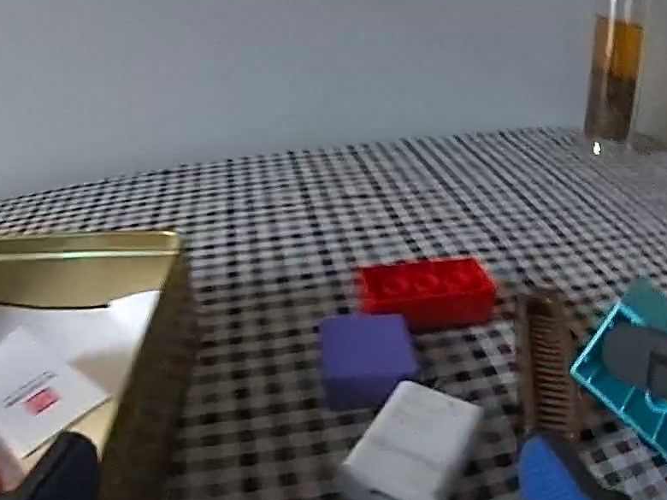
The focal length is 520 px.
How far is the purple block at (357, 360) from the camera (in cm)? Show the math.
True size ≈ 4.0 cm
Opposite edges: (320, 363), (418, 357)
Size in the image = √((418 − 320)² + (363 − 357)²) = 98 px
Distance from the camera = focal length × true size / size in the image = 520 × 4.0 / 98 = 21.2 cm
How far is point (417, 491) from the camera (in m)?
0.153
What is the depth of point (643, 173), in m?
0.427
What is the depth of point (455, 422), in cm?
17.6
